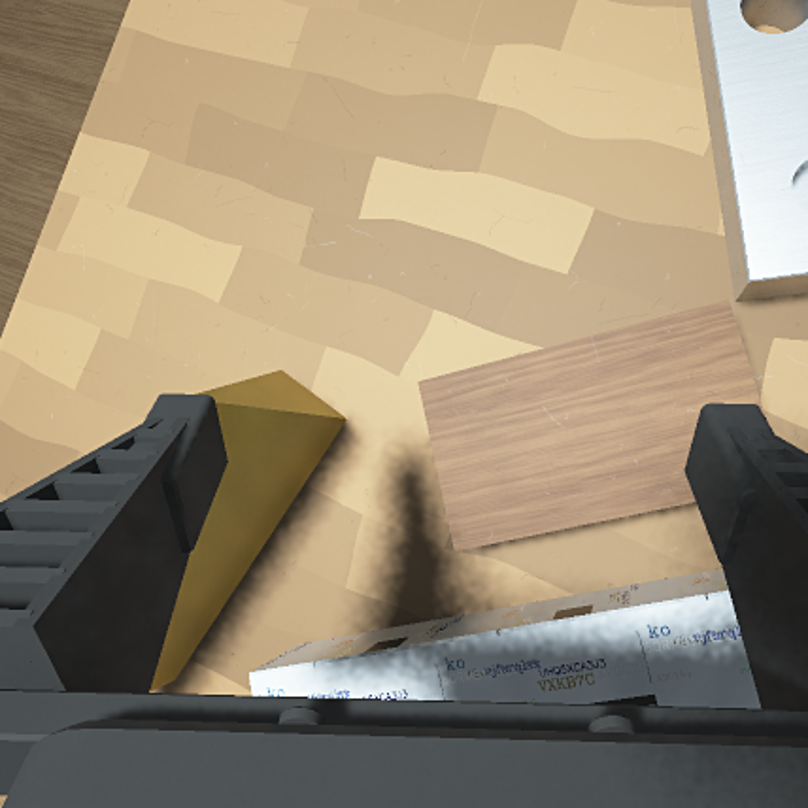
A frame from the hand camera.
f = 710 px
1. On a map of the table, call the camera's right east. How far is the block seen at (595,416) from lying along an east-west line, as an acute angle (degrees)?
13
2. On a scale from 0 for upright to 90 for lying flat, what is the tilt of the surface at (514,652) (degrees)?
90
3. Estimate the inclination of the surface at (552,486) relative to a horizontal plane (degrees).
0
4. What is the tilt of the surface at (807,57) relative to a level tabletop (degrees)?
0
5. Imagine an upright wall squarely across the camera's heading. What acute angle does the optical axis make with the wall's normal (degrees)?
72
